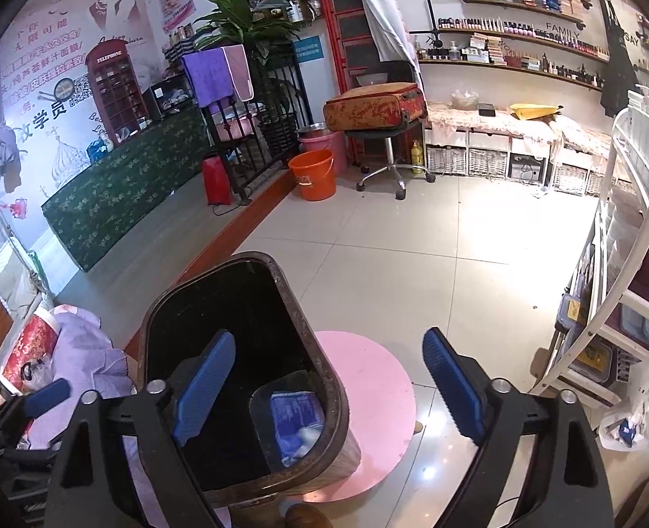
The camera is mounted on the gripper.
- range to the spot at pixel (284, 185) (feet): 5.9
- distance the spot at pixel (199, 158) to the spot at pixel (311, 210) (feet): 5.7
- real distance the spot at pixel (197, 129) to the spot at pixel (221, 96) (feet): 5.0
